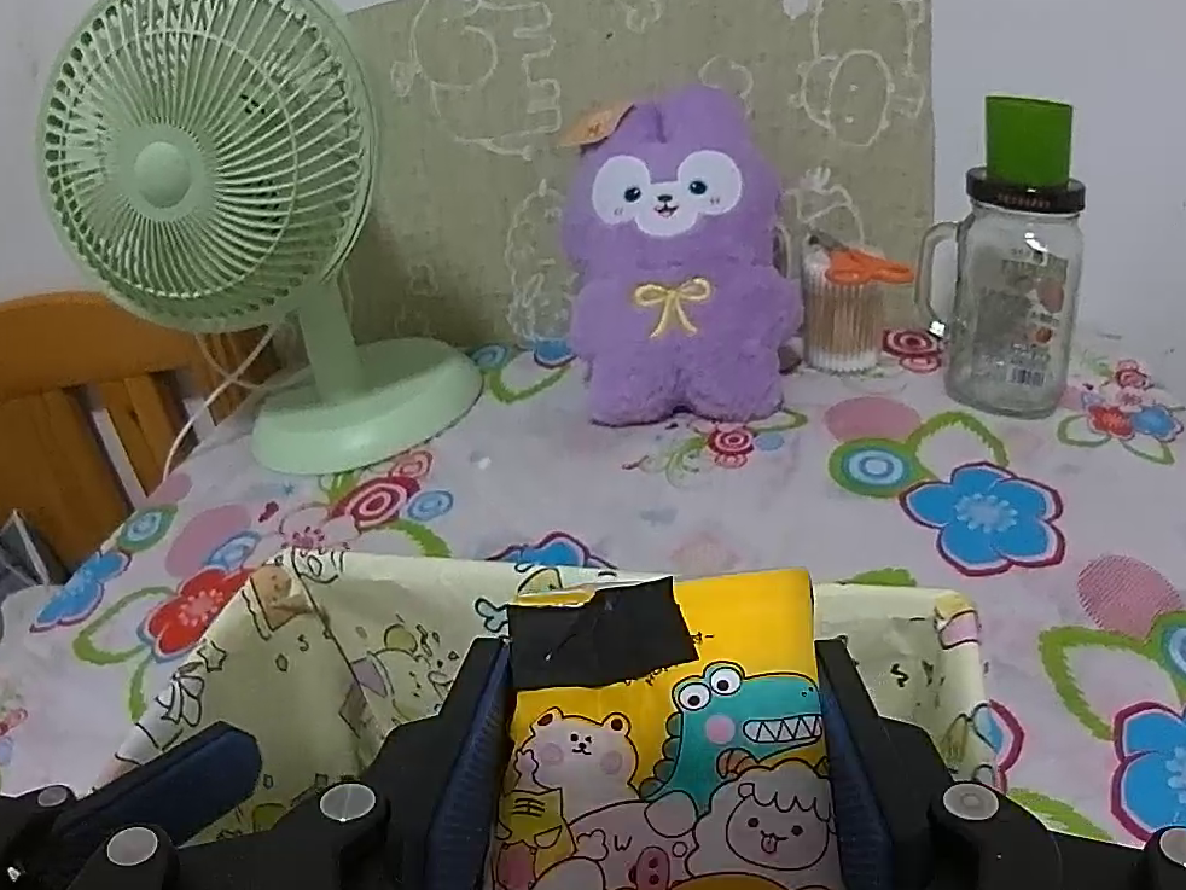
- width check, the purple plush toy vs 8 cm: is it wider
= Yes
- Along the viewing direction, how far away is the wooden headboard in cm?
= 59.1
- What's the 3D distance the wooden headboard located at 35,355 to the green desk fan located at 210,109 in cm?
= 55.4
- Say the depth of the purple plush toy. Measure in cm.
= 41.2
